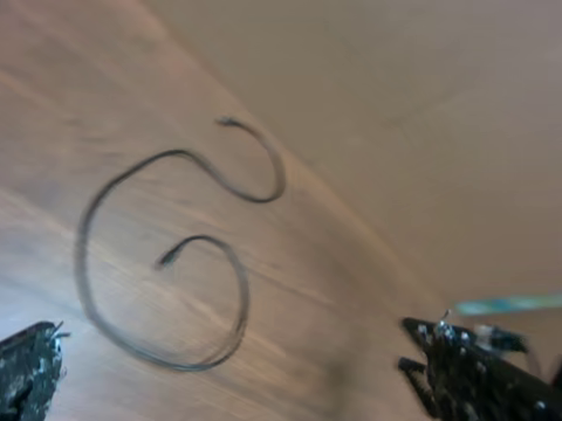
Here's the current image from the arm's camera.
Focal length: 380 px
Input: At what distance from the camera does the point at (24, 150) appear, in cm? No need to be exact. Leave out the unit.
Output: 37
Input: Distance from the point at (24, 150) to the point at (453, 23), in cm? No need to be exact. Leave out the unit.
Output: 57
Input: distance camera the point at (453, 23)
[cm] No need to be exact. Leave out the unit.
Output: 54
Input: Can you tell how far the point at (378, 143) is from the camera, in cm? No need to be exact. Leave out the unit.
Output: 72
